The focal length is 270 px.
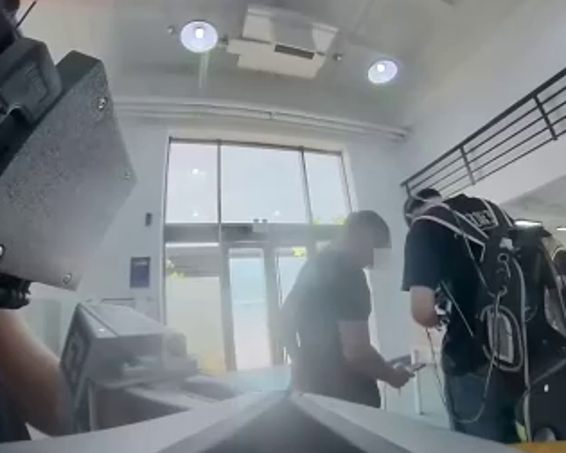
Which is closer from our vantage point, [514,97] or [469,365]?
[469,365]

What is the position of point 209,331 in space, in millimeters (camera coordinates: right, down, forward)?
(-1236, 1733, 4223)

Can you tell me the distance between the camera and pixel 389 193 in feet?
18.542

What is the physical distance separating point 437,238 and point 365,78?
5.836m

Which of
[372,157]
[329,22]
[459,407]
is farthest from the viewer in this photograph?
[372,157]

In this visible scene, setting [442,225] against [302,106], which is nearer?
[442,225]

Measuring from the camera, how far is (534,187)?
314.3cm

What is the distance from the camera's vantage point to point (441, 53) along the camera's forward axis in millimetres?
4631

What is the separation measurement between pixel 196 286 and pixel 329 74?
16.376 feet

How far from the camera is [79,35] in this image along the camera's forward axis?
3.144m

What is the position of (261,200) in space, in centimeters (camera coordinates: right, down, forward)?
(-41.5, -50.4, 520.7)

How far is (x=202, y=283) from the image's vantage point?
4433mm

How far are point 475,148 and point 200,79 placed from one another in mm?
5036

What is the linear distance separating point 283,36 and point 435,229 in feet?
13.866

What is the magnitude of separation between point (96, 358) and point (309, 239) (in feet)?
16.882

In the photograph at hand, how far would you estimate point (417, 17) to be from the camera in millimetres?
4212

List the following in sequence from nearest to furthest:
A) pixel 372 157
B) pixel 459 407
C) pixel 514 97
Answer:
pixel 459 407
pixel 514 97
pixel 372 157

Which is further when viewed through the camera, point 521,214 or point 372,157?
point 372,157

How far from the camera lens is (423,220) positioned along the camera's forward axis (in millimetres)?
925

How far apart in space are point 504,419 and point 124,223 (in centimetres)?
482.1

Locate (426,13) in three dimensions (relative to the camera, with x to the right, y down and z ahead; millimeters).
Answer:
(2666, -4106, 4124)

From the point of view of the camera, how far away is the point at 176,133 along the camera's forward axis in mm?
4972

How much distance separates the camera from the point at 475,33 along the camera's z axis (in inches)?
151.71
